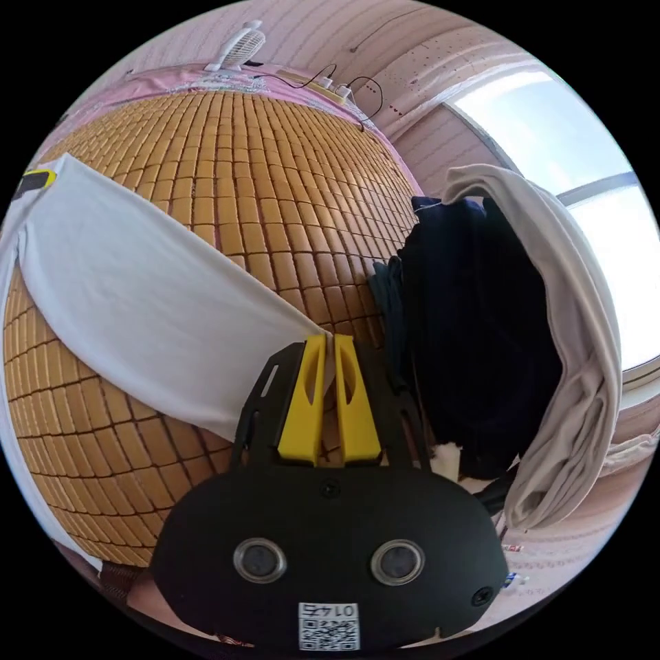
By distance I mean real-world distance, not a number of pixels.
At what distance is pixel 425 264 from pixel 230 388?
0.20 meters

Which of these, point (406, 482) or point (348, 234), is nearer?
point (406, 482)

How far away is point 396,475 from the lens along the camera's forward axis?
0.05 metres

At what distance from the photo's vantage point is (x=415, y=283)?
174 mm

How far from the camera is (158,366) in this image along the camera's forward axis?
11.0 centimetres

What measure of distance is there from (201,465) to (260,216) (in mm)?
264

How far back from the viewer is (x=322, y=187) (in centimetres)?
26.2

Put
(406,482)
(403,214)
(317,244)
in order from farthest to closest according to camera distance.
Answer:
(403,214)
(317,244)
(406,482)

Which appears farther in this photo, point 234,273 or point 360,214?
point 360,214

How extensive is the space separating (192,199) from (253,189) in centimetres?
8.0

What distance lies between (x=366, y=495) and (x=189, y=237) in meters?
0.20

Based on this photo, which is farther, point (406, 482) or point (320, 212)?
point (320, 212)

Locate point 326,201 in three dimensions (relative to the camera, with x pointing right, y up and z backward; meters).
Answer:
(-0.007, 0.208, -0.256)

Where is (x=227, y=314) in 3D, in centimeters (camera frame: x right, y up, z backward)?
(-8.5, 1.7, -14.5)

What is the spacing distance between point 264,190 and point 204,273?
15.5 cm

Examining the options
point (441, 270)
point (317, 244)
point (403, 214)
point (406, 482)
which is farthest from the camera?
point (403, 214)

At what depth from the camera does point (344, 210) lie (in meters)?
0.27

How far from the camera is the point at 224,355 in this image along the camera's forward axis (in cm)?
14.1

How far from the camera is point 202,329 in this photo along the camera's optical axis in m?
0.13

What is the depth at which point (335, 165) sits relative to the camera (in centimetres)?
29.8

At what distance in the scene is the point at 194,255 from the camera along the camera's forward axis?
132mm

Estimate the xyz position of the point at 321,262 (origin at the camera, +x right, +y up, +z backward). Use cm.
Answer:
(-1.2, 8.8, -22.3)

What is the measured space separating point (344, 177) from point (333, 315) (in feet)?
0.98
